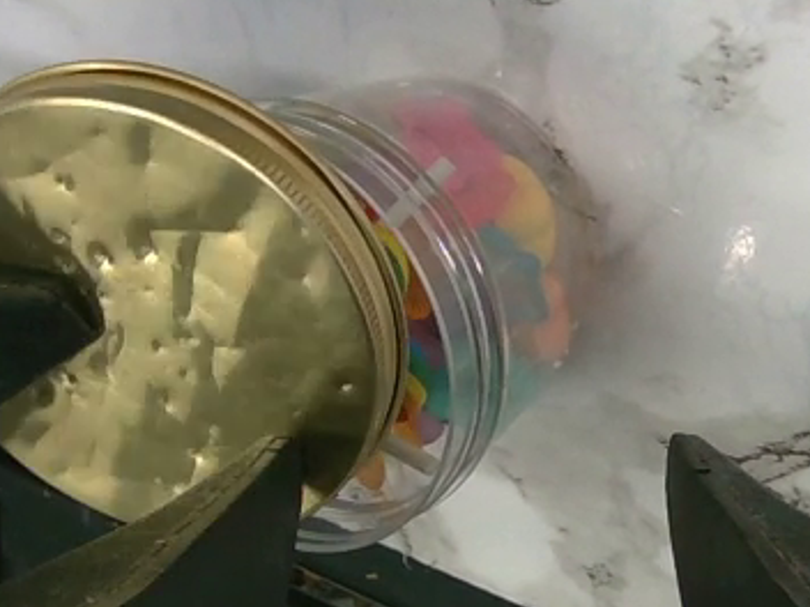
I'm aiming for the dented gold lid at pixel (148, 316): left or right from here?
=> Left, no doubt.
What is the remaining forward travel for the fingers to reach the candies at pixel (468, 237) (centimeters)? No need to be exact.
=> That'd be 3cm.
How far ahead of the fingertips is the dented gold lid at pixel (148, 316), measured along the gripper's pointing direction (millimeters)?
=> That'd be 12mm.
